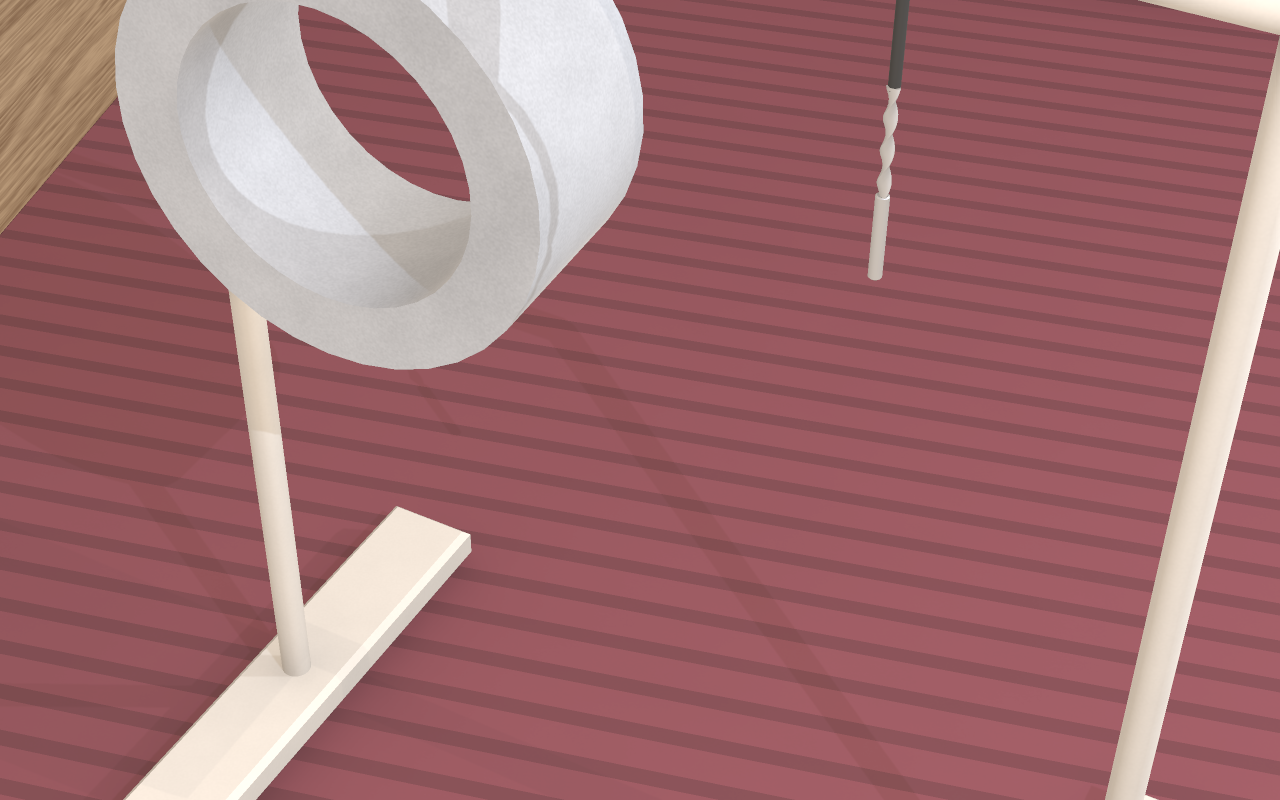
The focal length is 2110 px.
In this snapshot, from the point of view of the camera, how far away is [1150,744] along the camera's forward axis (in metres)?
0.504

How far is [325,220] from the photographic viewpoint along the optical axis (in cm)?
50.3

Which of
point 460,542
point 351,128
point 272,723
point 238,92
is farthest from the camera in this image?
point 351,128

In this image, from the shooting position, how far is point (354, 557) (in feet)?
2.321

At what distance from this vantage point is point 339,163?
1.687ft

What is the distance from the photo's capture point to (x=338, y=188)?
0.510 m

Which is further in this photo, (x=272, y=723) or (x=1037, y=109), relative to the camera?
(x=1037, y=109)

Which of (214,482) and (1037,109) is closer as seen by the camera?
(214,482)

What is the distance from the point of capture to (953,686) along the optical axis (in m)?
0.685

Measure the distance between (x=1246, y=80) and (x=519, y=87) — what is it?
0.633 metres

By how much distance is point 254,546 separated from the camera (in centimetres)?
73.2

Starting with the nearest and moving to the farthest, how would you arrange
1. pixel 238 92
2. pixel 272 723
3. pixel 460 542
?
pixel 238 92, pixel 272 723, pixel 460 542

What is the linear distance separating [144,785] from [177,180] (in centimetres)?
22.4

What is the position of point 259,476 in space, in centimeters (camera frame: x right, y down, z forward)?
(-11.0, 2.2, 61.3)

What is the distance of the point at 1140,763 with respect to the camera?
0.508m

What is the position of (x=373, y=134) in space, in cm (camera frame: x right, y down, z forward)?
(-11.8, -11.8, 93.7)

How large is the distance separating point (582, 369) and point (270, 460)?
22.0 centimetres

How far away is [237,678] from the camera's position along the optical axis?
2.183ft

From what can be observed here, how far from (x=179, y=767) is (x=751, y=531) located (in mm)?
216

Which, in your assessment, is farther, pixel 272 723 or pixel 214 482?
pixel 214 482

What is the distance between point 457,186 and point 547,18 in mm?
467

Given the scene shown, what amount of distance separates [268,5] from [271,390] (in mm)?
139

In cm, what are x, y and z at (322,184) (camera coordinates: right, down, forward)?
(-7.6, -5.2, 50.8)
